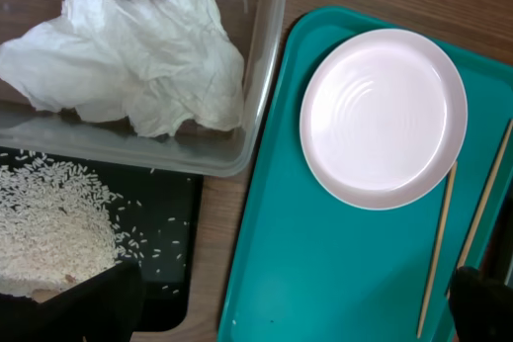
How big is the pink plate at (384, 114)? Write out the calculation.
Actual size ≈ 18.6 cm
Opposite edges: (384, 30), (384, 209)
Size in the image = 209 - 30 = 179 px
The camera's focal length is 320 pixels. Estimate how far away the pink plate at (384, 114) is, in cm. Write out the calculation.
Depth = focal length · actual size / size in the image = 320 · 18.6 / 179 = 33.3 cm
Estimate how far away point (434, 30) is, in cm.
34.3
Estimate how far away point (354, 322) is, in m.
0.402
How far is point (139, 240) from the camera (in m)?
0.329
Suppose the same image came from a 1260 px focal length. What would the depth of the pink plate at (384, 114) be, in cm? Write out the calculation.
Depth = focal length · actual size / size in the image = 1260 · 18.6 / 179 = 130.9 cm
